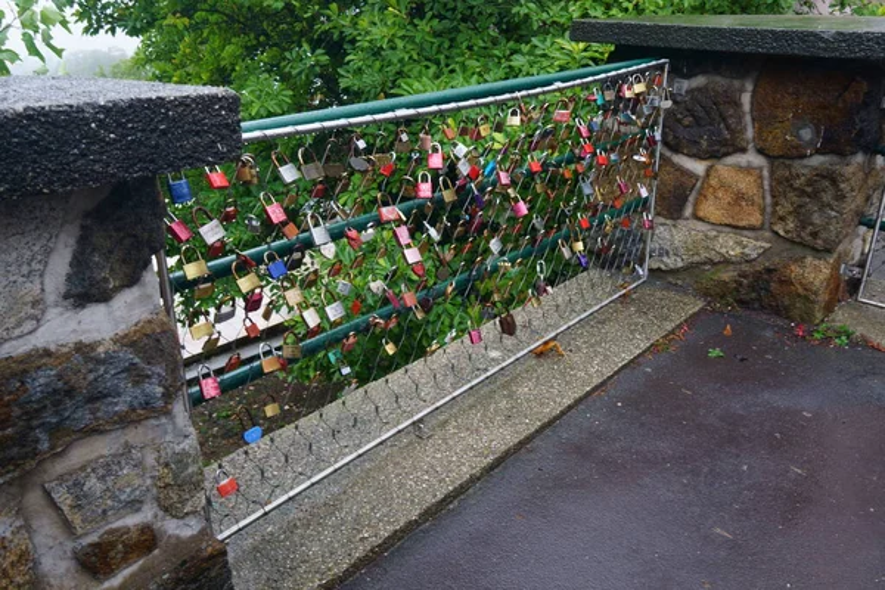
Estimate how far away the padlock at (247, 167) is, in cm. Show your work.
Endpoints: (246, 153), (246, 184)
True size ≈ 6.6 cm
Size in pixels = 184 − 153 = 31 px
Focal length ≈ 780 px
Depth = focal length × true size / size in pixels = 780 × 6.6 / 31 = 166.1 cm
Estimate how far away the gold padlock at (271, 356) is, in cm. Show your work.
Endpoints: (267, 342), (267, 374)
True size ≈ 8.0 cm
Size in pixels = 374 − 342 = 32 px
Depth = focal length × true size / size in pixels = 780 × 8.0 / 32 = 195.0 cm
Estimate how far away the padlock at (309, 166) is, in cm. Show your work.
Endpoints: (305, 146), (315, 180)
True size ≈ 8.4 cm
Size in pixels = √((315 − 305)² + (180 − 146)²) = 35 px
Depth = focal length × true size / size in pixels = 780 × 8.4 / 35 = 187.2 cm
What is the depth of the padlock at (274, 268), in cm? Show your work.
Endpoints: (268, 250), (282, 279)
True size ≈ 7.4 cm
Size in pixels = √((282 − 268)² + (279 − 250)²) = 32 px
Depth = focal length × true size / size in pixels = 780 × 7.4 / 32 = 180.4 cm
